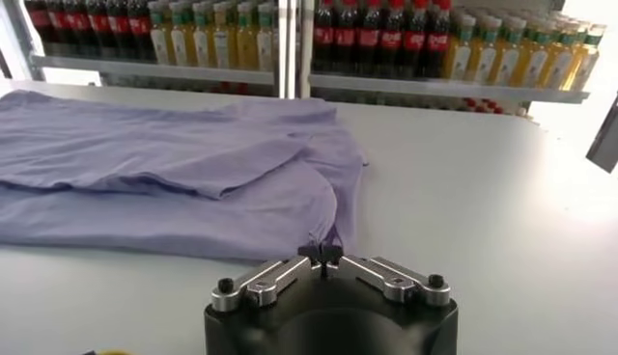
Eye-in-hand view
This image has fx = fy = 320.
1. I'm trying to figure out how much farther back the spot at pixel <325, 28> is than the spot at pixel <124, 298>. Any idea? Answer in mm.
760
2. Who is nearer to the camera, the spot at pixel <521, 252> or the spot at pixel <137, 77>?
spot at pixel <521, 252>
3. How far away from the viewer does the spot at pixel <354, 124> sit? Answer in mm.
494
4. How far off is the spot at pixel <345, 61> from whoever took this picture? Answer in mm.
1028
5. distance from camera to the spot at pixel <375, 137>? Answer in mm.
459
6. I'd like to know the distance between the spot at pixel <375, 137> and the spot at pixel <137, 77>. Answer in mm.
1246
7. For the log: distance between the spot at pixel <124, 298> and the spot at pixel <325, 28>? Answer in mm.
951
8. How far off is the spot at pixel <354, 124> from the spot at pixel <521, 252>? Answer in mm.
290
